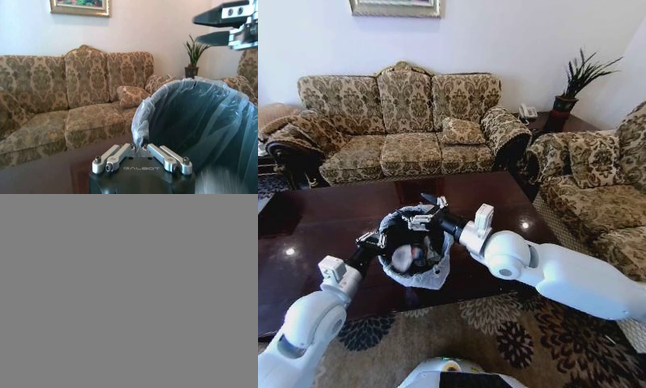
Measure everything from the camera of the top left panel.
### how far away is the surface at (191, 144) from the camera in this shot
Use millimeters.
299

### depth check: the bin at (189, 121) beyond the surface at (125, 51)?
no

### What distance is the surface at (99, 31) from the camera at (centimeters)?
202

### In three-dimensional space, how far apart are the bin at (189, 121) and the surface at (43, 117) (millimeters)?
1547

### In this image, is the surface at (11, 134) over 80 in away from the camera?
no

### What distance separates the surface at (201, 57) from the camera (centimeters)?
290

